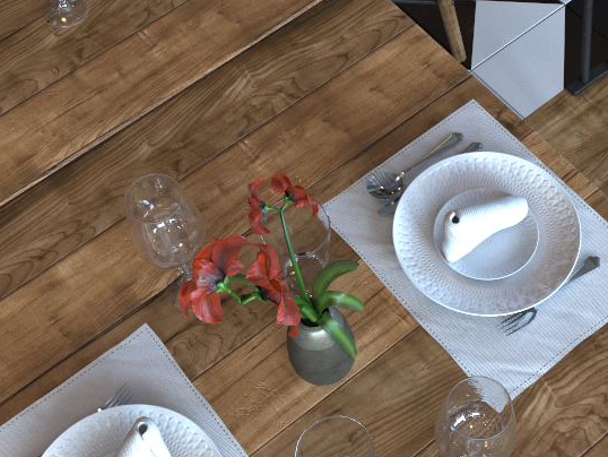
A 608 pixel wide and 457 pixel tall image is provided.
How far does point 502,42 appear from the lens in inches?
92.6

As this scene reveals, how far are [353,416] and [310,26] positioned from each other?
1.92 ft

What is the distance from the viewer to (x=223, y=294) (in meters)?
1.25

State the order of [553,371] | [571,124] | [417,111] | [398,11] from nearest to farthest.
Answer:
[553,371] < [417,111] < [398,11] < [571,124]

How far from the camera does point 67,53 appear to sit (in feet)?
4.80

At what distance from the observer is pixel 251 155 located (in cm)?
134

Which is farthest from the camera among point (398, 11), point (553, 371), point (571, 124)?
point (571, 124)

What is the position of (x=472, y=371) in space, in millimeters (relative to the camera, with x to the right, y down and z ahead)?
(198, 167, 1160)

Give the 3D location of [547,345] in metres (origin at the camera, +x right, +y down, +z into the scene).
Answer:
(0.29, 0.14, 1.17)

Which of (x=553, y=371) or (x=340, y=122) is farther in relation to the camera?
(x=340, y=122)

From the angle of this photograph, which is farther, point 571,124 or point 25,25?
point 571,124

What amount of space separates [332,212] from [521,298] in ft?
0.87

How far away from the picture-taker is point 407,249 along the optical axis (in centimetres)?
124

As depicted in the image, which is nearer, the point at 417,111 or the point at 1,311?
the point at 1,311

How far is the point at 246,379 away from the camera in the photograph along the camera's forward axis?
119 centimetres

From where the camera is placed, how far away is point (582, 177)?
127cm

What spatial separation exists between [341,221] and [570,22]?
4.34 feet

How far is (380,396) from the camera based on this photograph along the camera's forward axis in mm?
1159

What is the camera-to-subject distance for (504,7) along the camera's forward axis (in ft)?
7.89

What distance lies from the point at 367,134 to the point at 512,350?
1.18 feet

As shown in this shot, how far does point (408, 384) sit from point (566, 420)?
0.61 feet

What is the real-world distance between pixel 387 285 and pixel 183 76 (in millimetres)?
436

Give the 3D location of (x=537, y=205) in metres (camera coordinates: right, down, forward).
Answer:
(0.30, -0.03, 1.26)
